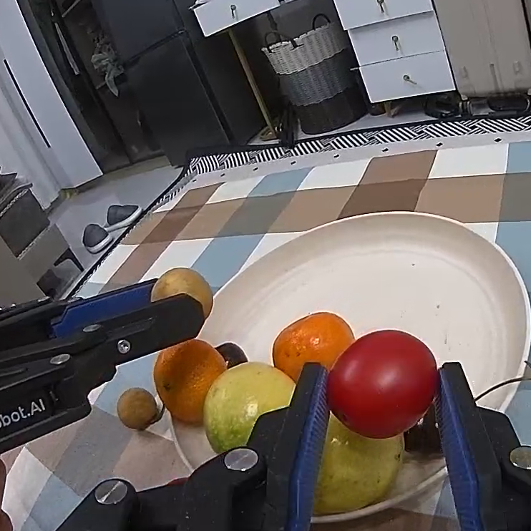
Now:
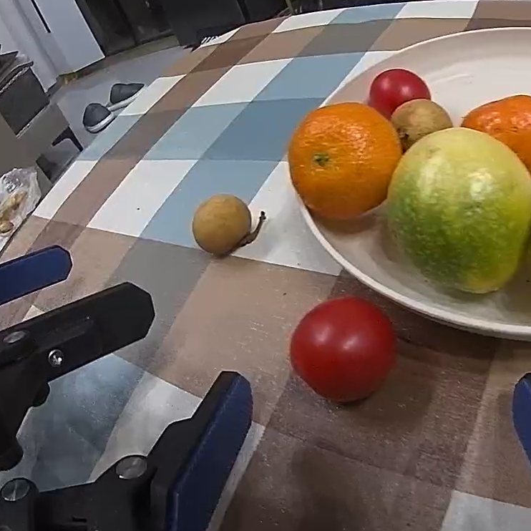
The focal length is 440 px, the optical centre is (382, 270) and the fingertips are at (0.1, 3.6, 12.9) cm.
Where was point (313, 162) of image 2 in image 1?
[163, 387]
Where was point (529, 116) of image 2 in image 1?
[324, 332]
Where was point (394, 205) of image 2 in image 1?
[205, 420]
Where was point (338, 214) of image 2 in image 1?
[184, 417]
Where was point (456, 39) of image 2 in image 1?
[313, 234]
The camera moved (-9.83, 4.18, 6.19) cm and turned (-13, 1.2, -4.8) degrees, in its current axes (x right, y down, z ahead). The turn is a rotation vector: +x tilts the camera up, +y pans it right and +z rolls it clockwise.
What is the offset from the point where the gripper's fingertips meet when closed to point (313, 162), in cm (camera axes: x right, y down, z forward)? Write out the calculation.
Match in image 1: (163, 387)
Lens distortion: too large to triangulate
Depth ≈ 15.6 cm
Right of the camera = (x - centre x) × depth / focal length = (313 - 382) × 15.6 / 440 = -2.4 cm
Down from the camera = (y - centre y) × depth / focal length = (162 - 270) × 15.6 / 440 = -3.8 cm
Offset = (right, down, depth) - fingertips = (-2.4, -3.8, 15.6) - (0.1, 3.6, 12.9) = (-2.5, -7.4, 2.7) cm
Would closing now pinch that exact spot? no
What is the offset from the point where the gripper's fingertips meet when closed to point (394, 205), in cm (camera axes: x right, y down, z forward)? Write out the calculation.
Match in image 1: (205, 420)
Lens distortion: too large to triangulate
Depth ≈ 14.5 cm
Right of the camera = (x - centre x) × depth / focal length = (394 - 382) × 14.5 / 440 = 0.4 cm
Down from the camera = (y - centre y) × depth / focal length = (205 - 270) × 14.5 / 440 = -2.1 cm
Offset = (right, down, depth) - fingertips = (0.4, -2.1, 14.5) - (0.1, 3.6, 12.9) = (0.3, -5.7, 1.6) cm
Would closing now pinch that exact spot? no
